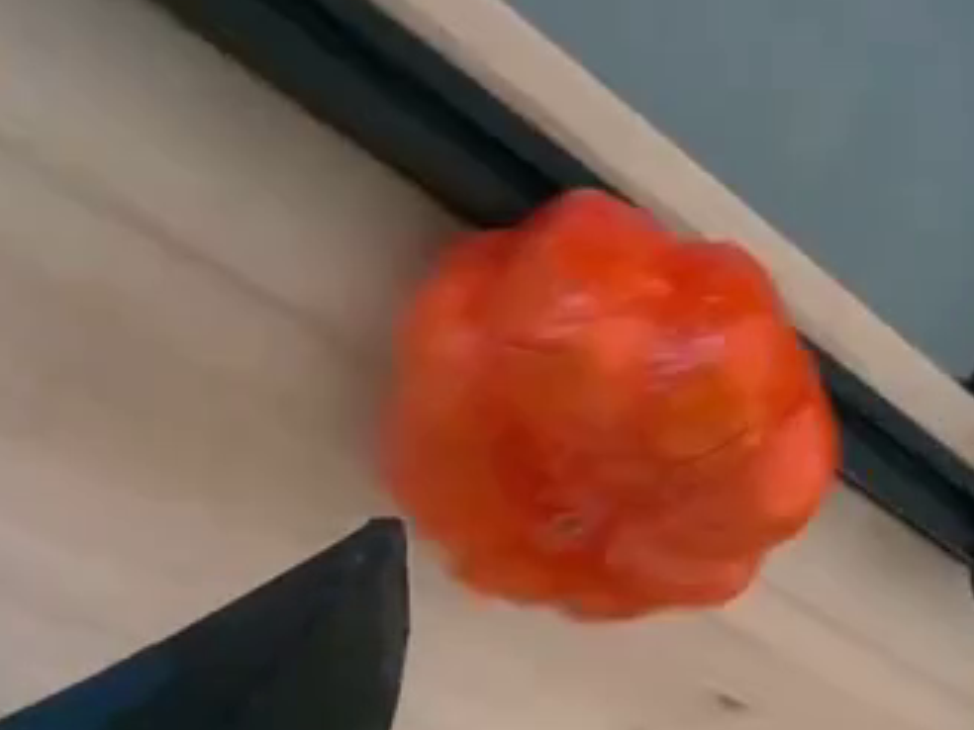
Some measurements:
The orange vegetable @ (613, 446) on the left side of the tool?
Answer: yep
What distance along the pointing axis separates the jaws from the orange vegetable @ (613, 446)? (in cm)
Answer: Counting only the direction the gripper points, the orange vegetable @ (613, 446) is ahead of the jaw tips by 5 centimeters.
